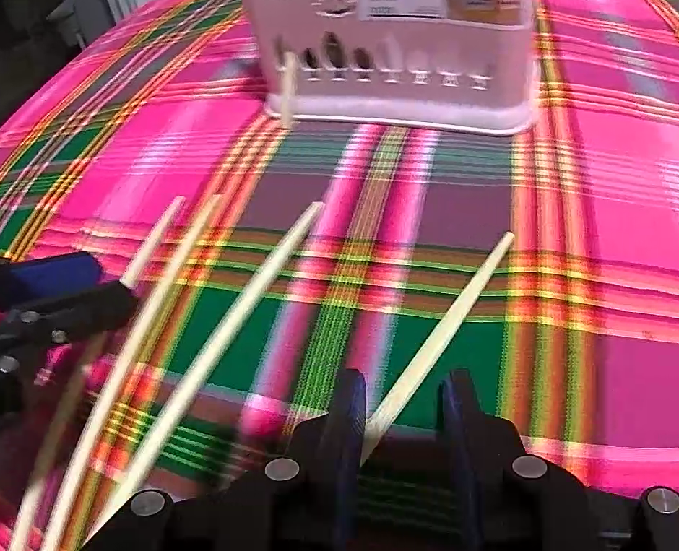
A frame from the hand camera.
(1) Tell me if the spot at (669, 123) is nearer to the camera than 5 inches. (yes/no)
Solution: No.
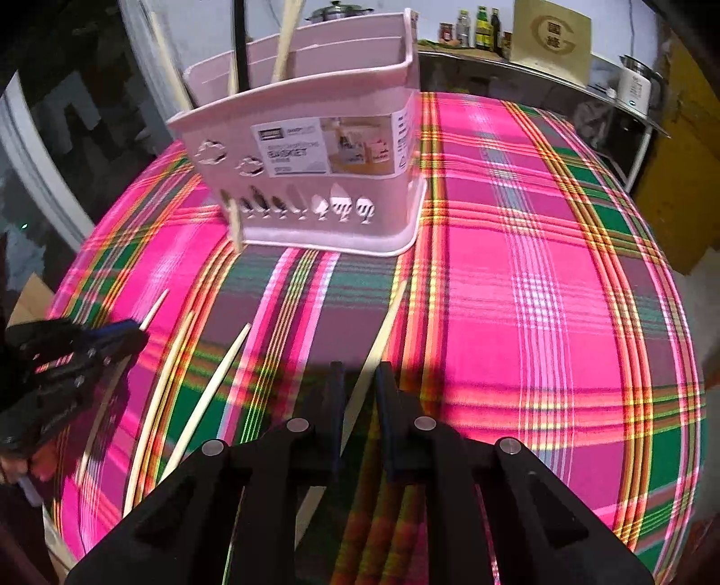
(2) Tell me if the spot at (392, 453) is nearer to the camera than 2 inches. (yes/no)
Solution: No.
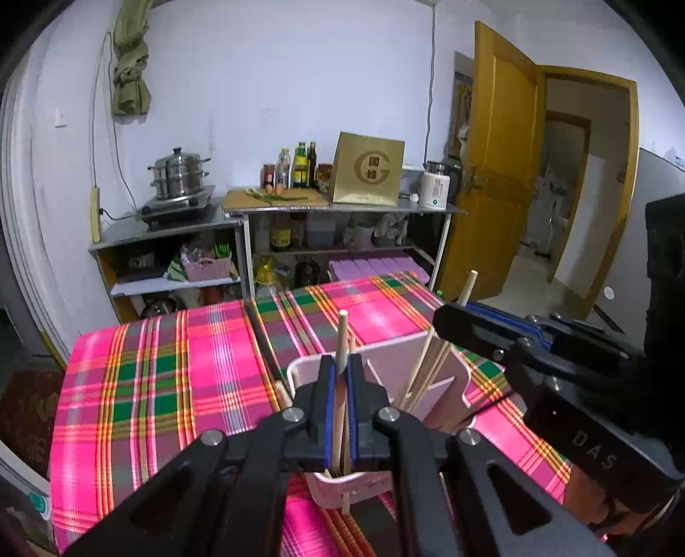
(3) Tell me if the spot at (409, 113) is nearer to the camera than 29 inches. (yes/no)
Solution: No.
